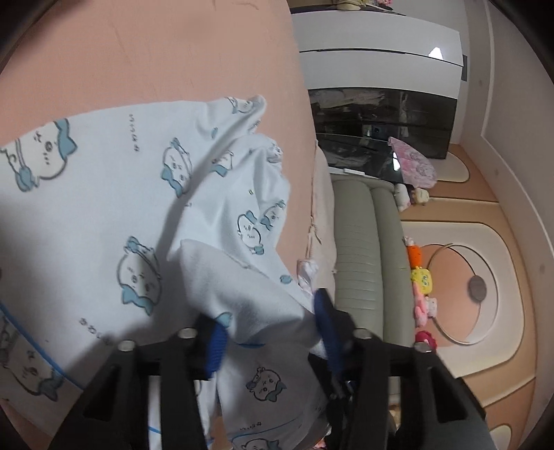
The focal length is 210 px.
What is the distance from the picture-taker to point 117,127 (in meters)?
0.072

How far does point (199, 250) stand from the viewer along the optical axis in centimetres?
10.2

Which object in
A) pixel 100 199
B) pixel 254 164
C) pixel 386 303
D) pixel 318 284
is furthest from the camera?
pixel 386 303

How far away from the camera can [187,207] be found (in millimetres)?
115

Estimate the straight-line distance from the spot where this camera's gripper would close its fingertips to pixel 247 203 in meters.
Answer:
0.068

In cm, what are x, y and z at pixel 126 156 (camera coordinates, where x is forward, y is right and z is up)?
(8.1, -7.3, 4.0)

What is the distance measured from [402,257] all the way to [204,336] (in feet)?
4.434

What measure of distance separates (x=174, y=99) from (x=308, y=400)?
0.678ft

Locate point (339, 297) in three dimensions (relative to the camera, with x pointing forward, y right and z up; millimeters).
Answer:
(1021, 334, -301)

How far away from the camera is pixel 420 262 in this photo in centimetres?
119.9

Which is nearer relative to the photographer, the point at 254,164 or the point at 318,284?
the point at 254,164

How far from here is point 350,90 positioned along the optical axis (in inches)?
54.87

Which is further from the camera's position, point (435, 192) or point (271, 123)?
point (435, 192)

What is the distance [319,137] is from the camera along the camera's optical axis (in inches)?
74.42

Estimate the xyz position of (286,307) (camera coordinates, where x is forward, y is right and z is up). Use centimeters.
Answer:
(10.1, 0.6, -3.4)

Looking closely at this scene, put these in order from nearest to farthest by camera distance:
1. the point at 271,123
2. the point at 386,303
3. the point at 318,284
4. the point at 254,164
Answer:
the point at 254,164, the point at 271,123, the point at 318,284, the point at 386,303

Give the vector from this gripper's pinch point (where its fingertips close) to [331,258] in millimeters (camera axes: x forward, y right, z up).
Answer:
(879, 277, -65)

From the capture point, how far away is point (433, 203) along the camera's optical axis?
1429 mm

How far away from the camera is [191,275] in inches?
3.75

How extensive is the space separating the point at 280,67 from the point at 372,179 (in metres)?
1.301

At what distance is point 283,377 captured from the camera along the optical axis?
10.3cm

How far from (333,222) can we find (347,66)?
1.268m

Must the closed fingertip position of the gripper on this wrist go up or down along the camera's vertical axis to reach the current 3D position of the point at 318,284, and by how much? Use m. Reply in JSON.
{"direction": "down", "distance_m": 0.133}

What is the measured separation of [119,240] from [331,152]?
7.380ft

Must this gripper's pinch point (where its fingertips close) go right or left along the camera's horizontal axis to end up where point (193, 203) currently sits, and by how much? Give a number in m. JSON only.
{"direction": "left", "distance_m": 0.047}

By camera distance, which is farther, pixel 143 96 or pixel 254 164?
pixel 254 164

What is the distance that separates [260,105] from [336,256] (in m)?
1.051
